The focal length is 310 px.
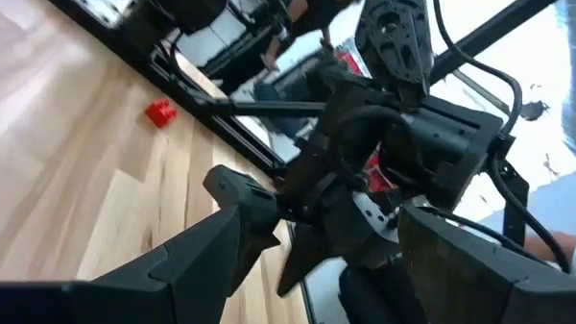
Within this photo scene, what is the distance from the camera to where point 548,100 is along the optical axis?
3.14 m

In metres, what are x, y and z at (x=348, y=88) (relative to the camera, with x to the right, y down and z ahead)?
(0.049, -0.060, 0.255)

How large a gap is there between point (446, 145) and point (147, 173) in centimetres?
30.3

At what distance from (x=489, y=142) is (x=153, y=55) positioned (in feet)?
1.50

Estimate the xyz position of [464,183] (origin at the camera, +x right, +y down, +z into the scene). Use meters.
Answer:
(0.118, 0.014, 0.205)

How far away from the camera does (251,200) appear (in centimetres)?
20.7

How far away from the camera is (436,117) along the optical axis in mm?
226

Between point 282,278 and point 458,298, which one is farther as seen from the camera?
point 282,278

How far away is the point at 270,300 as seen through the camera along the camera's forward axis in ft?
1.30

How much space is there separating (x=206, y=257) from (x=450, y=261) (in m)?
0.06

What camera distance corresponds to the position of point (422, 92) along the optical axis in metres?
0.23

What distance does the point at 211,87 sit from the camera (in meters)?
0.65

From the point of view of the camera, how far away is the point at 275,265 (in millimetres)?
456

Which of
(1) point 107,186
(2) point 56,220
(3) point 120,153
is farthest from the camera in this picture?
(3) point 120,153

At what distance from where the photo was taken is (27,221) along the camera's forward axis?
0.22 m

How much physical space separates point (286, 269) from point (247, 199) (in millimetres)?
138

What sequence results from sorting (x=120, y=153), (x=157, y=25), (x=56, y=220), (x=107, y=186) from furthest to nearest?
(x=157, y=25)
(x=120, y=153)
(x=107, y=186)
(x=56, y=220)

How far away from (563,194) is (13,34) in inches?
143.25

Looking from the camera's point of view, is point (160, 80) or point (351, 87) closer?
point (351, 87)

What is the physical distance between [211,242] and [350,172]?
184mm

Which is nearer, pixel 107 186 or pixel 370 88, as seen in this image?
pixel 370 88

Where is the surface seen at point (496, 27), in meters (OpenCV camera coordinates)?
(0.353, -0.227, 0.517)

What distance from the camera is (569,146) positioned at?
2.88 meters
